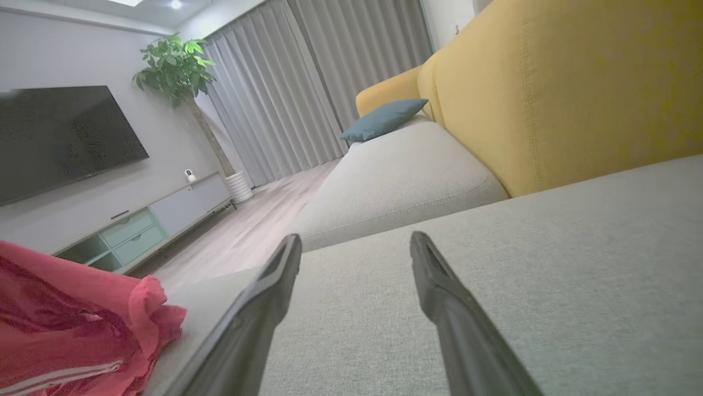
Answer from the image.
Taking depth into account, what's the distance between the spot at (542, 234) and the spot at (400, 313)? Reply in plain English.
Answer: The distance separating the spot at (542, 234) and the spot at (400, 313) is roughly 0.6 ft.
Any idea how far the spot at (227, 114) is from the spot at (285, 211)? Reply in plain English.
Answer: The real-world distance between the spot at (227, 114) and the spot at (285, 211) is approximately 8.0 ft.
From the camera's viewpoint, is the spot at (603, 197) closer in than the spot at (400, 313)? Yes or no?
Answer: no
